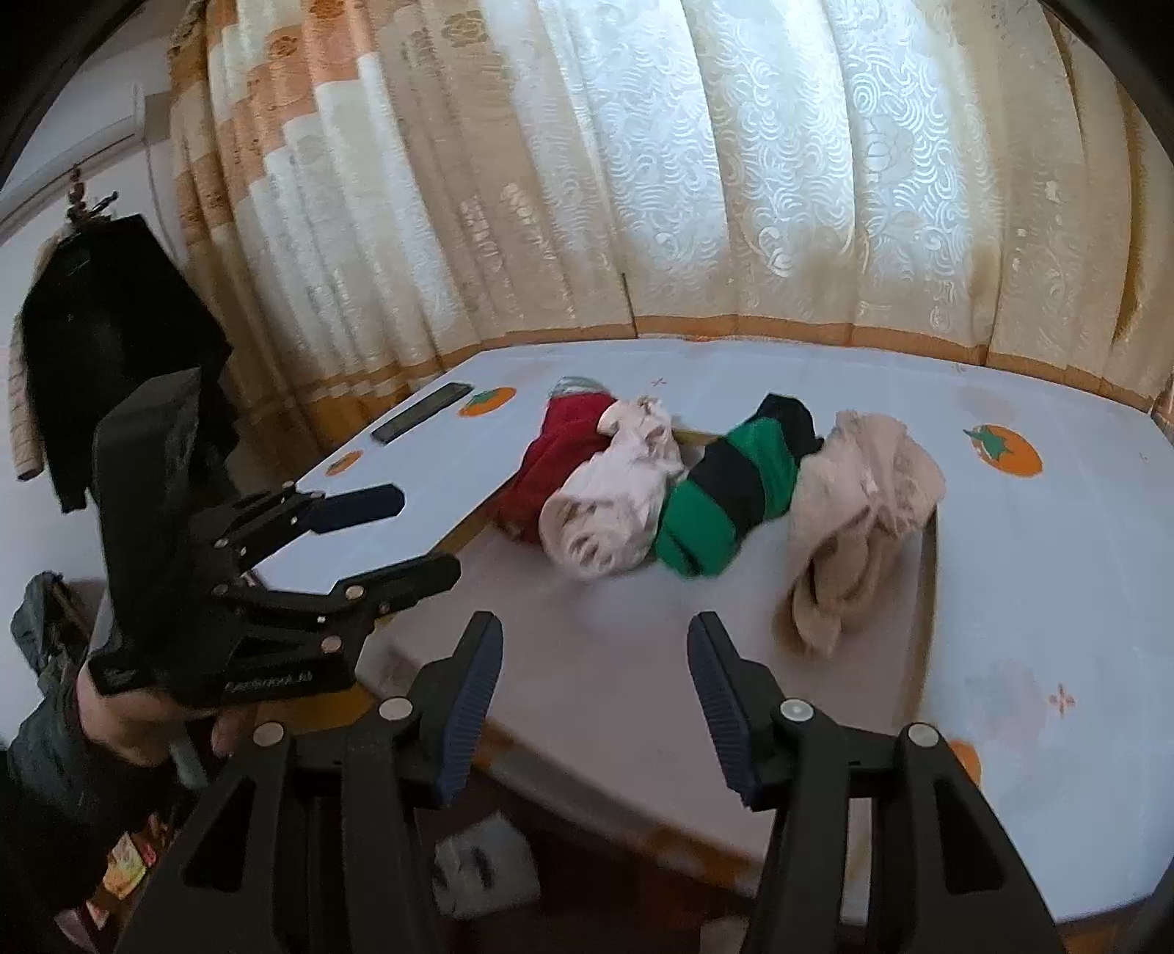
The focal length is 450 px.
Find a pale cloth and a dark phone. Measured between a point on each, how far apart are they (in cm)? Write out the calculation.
Pale cloth: at (596, 528), depth ≈ 25.2 cm
Dark phone: at (450, 392), depth ≈ 64.2 cm
Offset across the image ≈ 28.5 cm
Depth offset = 64.2 − 25.2 = 39.0 cm
Straight-line distance = √(offset across the image² + depth offset²) = √(28.5² + 39.0²) = 48.3 cm
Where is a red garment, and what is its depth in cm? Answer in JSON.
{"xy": [569, 439], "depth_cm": 32.1}
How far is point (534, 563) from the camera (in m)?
0.310
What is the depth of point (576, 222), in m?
0.537
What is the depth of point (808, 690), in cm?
18.9
